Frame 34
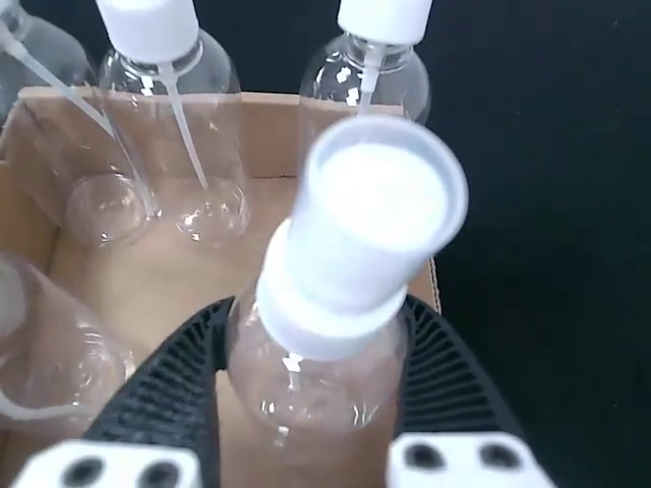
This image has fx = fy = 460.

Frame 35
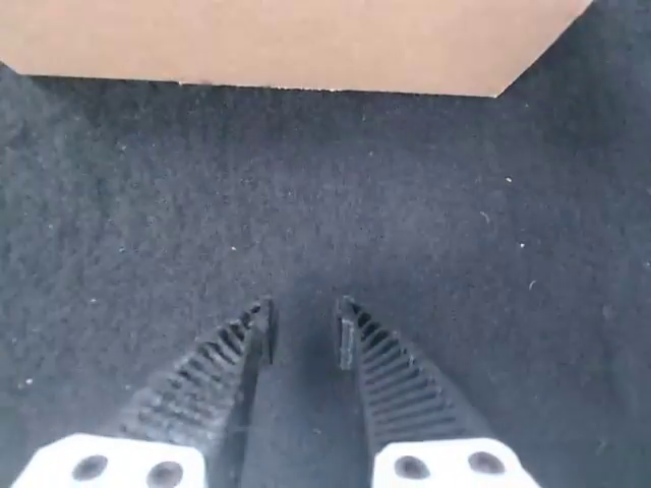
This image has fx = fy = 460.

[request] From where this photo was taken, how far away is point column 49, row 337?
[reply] 5.4 inches
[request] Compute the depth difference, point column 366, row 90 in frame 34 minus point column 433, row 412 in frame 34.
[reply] 1.5 inches
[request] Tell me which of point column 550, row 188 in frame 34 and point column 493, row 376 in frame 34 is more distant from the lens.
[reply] point column 550, row 188 in frame 34
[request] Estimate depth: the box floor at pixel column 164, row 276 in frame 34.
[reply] 7.8 inches
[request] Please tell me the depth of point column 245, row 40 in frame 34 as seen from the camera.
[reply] 10.2 inches
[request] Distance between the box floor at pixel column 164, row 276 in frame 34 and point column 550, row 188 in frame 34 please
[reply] 7.4 inches
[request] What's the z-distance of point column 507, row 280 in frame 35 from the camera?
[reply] 5.5 inches
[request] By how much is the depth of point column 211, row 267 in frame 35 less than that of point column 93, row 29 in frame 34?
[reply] 4.4 inches
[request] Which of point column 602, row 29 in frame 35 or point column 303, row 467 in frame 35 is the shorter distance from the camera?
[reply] point column 303, row 467 in frame 35
